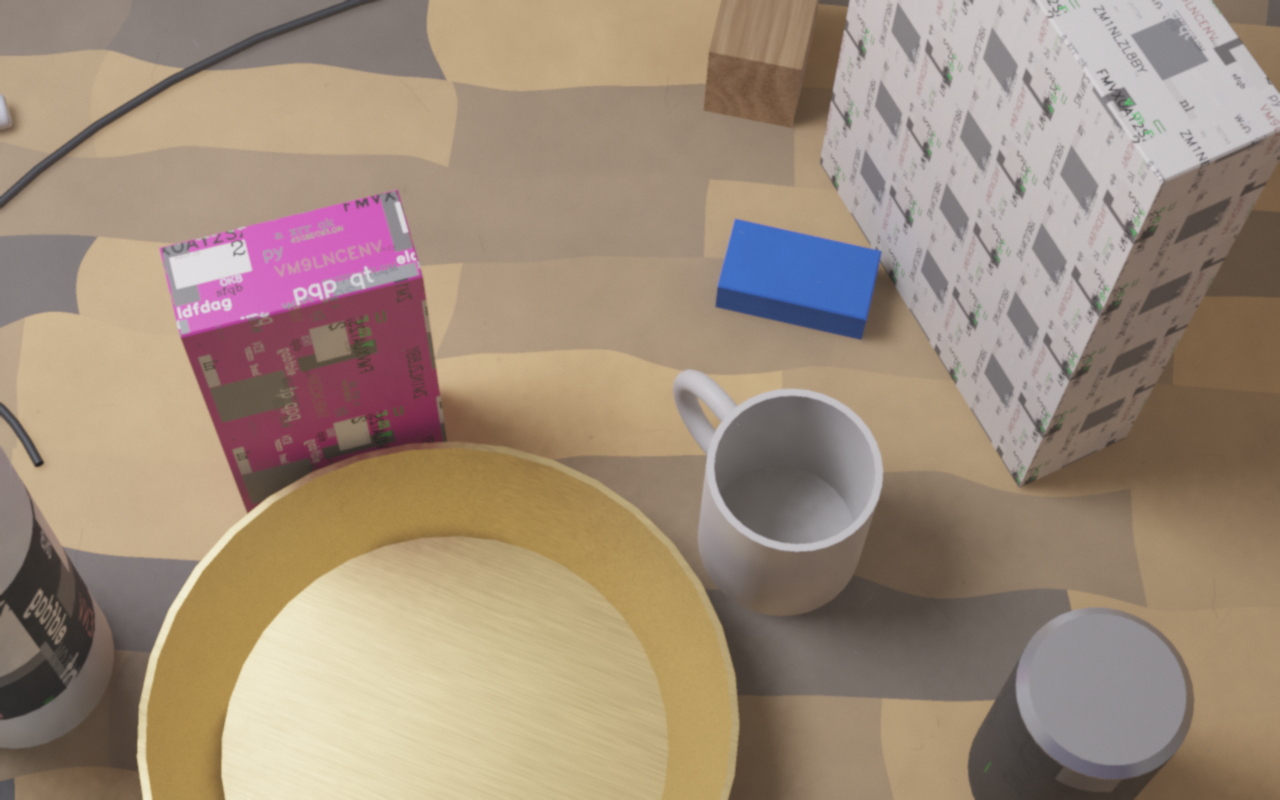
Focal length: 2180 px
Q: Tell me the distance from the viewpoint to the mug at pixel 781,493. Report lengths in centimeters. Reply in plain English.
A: The mug at pixel 781,493 lies at roughly 95.9 centimeters from the camera.
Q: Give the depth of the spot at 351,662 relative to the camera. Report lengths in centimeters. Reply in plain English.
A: The depth of the spot at 351,662 is 92.2 centimeters.
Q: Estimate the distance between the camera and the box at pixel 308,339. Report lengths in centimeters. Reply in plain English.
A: Seen from the camera, the box at pixel 308,339 lies at a depth of 82.4 centimeters.
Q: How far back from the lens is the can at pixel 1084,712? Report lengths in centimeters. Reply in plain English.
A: The distance between the camera and the can at pixel 1084,712 comes out to 79.7 centimeters.
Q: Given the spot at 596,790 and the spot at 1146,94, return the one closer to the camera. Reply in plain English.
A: Of the spot at 596,790 and the spot at 1146,94, the shallower in depth is the spot at 1146,94.
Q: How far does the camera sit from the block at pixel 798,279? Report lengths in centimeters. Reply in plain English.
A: From the lens, the block at pixel 798,279 is about 98.4 centimeters away.
